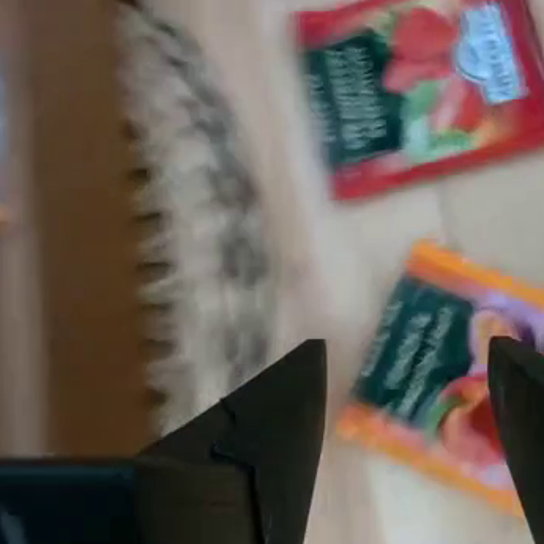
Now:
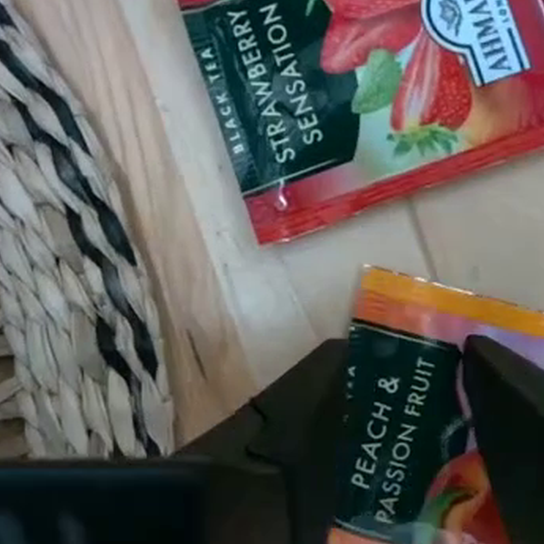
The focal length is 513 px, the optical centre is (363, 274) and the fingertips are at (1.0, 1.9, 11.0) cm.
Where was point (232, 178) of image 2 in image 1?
[324, 158]
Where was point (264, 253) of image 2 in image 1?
[340, 209]
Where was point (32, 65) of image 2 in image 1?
[205, 86]
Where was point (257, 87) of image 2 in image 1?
[346, 100]
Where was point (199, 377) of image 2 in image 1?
[289, 290]
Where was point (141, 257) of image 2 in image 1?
[259, 207]
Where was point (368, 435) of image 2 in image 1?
[398, 355]
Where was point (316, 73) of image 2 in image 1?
[383, 94]
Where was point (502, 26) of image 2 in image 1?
[509, 67]
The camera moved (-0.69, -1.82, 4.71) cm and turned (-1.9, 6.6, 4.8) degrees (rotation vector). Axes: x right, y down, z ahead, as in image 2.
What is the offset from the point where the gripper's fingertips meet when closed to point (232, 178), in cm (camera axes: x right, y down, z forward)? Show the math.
Match in image 1: (324, 158)
Lens distortion: small
Corrected for the turn = (324, 158) rotated by (1.9, -6.6, -4.8) degrees = (253, 144)
Shift in y = 144 - 178 = -34 px
Pixels from centre = 144 - 274 = -130 px
Depth = (focal length * move down - pixels from centre * move ahead) / shift = (513 * (-1.82) - (-130) * 4.71) / (-34) = (-933.66 - (-612.3)) / (-34) = -321.36 / (-34) = 9.5 cm
Right of the camera = (x - centre x) * depth / focal length = (232 - 363) * 9.5 / 513 = -2.4 cm
Down from the camera = (y - centre y) * depth / focal length = (178 - 274) * 9.5 / 513 = -1.8 cm
From the fingertips = (right, down, depth) - fingertips = (-2.4, -1.8, 9.5) - (1.0, 1.9, 11.0) = (-3.4, -3.7, -1.5) cm
Would the fingertips close on that exact spot? no
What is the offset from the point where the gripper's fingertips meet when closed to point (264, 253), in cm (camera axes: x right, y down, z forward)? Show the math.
Match in image 1: (340, 209)
Lens distortion: small
Corrected for the turn = (340, 209) rotated by (1.9, -6.6, -4.8) degrees = (274, 195)
Shift in y = 195 - 253 = -58 px
Pixels from centre = 195 - 274 = -79 px
Depth = (focal length * move down - pixels from centre * move ahead) / shift = (513 * (-1.82) - (-79) * 4.71) / (-58) = (-933.66 - (-372.09)) / (-58) = -561.57 / (-58) = 9.7 cm
Right of the camera = (x - centre x) * depth / focal length = (264 - 363) * 9.7 / 513 = -1.9 cm
Down from the camera = (y - centre y) * depth / focal length = (253 - 274) * 9.7 / 513 = -0.4 cm
From the fingertips = (right, down, depth) - fingertips = (-1.9, -0.4, 9.7) - (1.0, 1.9, 11.0) = (-2.9, -2.3, -1.3) cm
Would the fingertips close on that exact spot? no
